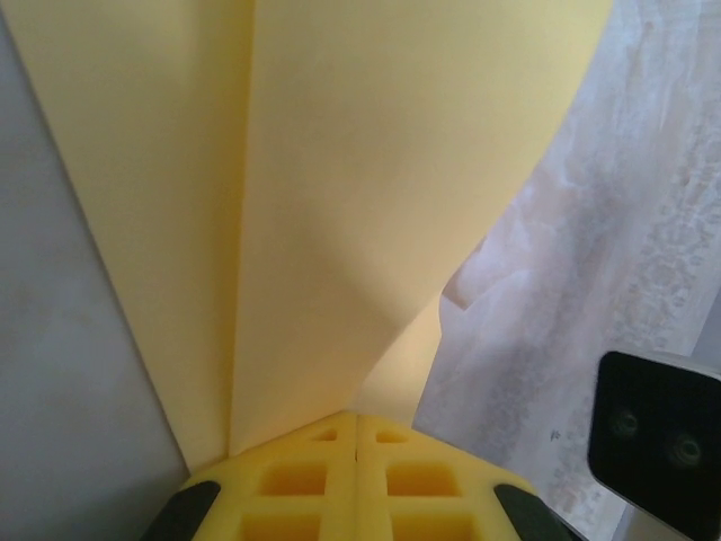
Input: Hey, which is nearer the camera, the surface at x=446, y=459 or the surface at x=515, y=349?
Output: the surface at x=446, y=459
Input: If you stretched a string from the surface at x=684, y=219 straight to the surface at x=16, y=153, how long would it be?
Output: ~32.1 cm
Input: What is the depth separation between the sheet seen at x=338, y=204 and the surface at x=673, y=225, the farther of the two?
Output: ~17.8 cm
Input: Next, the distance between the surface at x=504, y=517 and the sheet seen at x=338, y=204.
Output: ~4.9 cm
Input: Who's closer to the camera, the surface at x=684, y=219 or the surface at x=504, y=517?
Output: the surface at x=504, y=517
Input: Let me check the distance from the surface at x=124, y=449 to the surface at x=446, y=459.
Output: ~4.8 cm
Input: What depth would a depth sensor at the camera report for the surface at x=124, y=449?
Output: ~6.0 cm
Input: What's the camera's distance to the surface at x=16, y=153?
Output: ~4.3 cm
